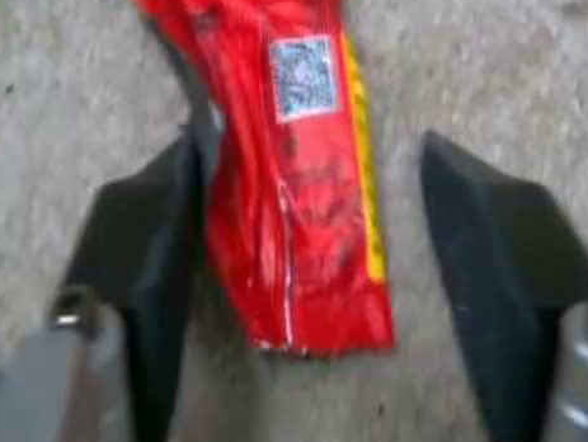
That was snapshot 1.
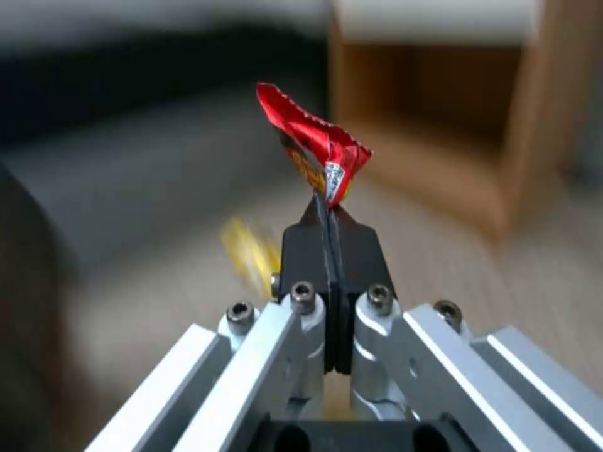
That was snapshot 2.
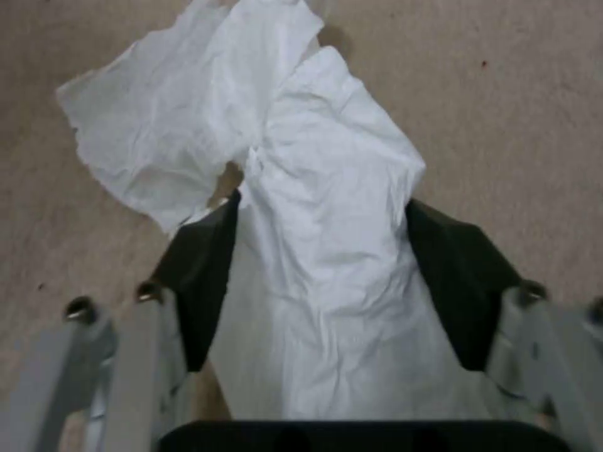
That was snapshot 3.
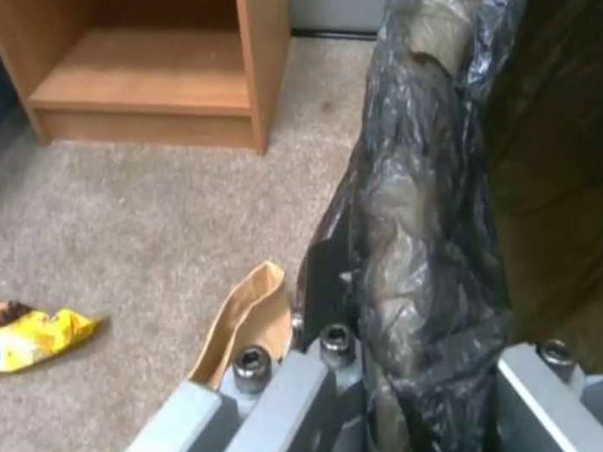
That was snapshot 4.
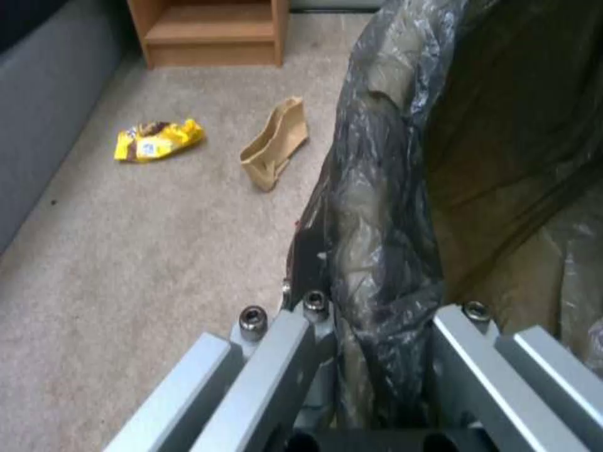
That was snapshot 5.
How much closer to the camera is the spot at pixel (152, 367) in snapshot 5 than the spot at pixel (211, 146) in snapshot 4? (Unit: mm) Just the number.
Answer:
287
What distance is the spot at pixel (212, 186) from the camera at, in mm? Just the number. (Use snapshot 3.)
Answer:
146
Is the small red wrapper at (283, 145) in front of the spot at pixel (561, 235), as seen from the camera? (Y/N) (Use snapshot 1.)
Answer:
N
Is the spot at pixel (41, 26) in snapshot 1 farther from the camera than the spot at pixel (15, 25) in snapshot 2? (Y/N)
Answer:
N
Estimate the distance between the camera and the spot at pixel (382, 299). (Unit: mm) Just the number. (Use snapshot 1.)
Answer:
136
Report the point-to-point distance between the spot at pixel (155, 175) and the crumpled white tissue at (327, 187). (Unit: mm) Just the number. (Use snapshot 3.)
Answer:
80
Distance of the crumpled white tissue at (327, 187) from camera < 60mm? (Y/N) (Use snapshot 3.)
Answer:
N
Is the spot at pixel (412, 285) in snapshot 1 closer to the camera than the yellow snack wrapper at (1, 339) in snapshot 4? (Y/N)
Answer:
Y
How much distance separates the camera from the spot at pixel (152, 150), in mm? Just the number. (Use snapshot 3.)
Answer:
142
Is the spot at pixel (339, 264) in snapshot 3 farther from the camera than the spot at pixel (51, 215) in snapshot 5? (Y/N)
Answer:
N
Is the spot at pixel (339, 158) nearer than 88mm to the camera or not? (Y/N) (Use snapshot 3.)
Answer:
N
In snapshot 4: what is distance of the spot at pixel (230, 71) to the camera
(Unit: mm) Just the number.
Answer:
714
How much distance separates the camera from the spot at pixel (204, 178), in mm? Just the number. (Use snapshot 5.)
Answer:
631
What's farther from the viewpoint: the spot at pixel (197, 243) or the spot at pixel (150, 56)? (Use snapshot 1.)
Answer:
spot at pixel (150, 56)
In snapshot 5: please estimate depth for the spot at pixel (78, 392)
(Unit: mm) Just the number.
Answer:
408
